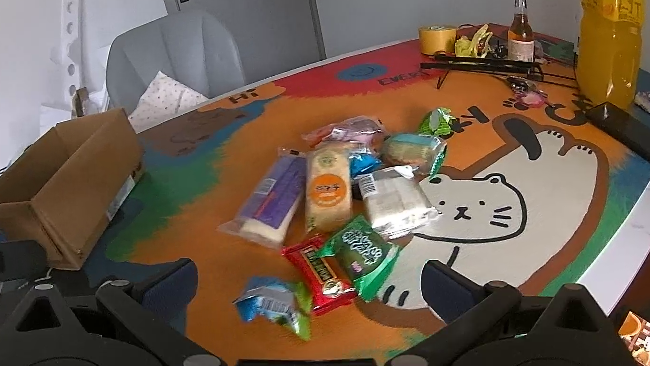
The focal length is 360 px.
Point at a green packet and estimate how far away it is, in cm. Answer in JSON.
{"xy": [360, 250], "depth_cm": 23.8}
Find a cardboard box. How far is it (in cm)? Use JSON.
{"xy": [63, 190], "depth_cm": 30.2}
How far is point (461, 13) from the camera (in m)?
1.00
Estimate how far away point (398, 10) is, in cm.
131.4
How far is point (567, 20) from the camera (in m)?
0.65
